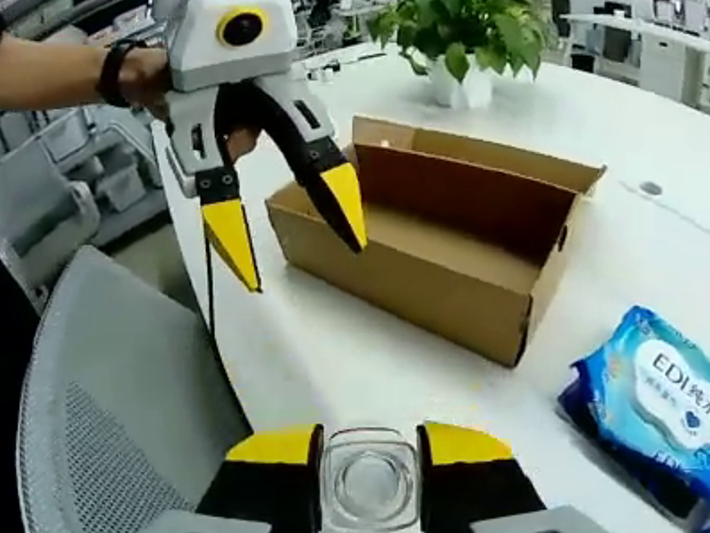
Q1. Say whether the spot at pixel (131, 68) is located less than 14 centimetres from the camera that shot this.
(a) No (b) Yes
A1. (a) No

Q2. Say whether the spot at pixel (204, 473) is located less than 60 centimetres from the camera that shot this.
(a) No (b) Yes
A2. (b) Yes

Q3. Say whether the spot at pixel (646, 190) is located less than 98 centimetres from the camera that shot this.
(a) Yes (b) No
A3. (a) Yes

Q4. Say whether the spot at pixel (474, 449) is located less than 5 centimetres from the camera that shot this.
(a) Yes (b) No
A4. (b) No

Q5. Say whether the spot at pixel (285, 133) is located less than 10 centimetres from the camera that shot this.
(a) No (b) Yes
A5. (a) No

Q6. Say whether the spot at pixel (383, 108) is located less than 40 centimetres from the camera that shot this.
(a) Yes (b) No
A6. (b) No

